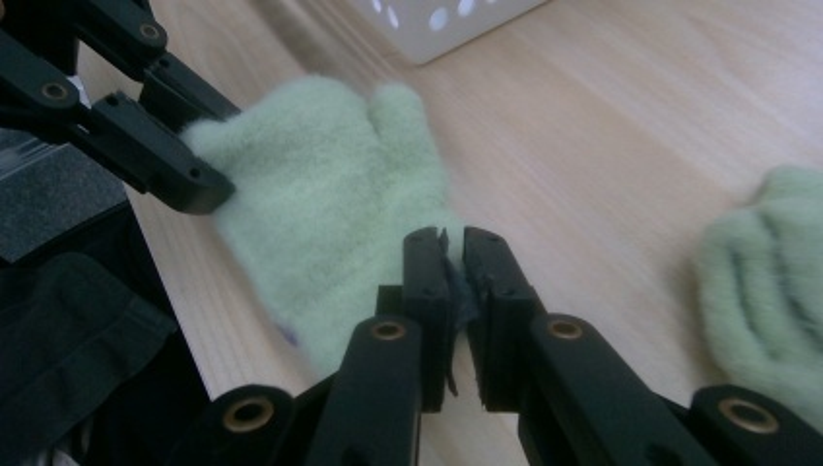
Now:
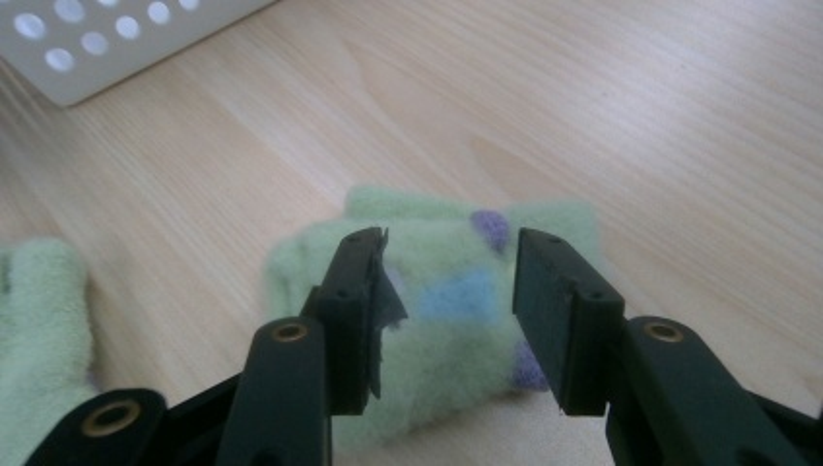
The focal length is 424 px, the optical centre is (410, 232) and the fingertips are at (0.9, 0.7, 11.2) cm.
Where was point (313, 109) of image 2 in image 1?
[671, 84]
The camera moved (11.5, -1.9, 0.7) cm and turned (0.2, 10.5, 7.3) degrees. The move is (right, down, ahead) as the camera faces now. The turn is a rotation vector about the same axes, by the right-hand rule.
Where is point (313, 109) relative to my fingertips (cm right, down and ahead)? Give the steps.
Match in image 1: (671, 84)
Lens distortion: small
With the camera's turn undone = (671, 84) rotated by (-0.2, -10.5, -7.3) degrees = (555, 73)
Disparity in x = 555 − 313 = 242 px
Pixels from centre = 555 − 410 = 145 px
Depth = (focal length × move right − pixels from centre × move ahead) / disparity = (424 × 11.5 − 145 × 0.7) / 242 = (4876 − 101.5) / 242 = 4774.5 / 242 = 19.7 cm
Right of the camera = (x − centre x) × depth / focal length = (313 − 410) × 19.7 / 424 = -4.5 cm
Down from the camera = (y − centre y) × depth / focal length = (109 − 232) × 19.7 / 424 = -5.7 cm
From the fingertips = (right, down, depth) − fingertips = (-4.5, -5.7, 19.7) − (0.9, 0.7, 11.2) = (-5.4, -6.4, 8.5) cm
If I closed now, would that point be between the fingertips? no
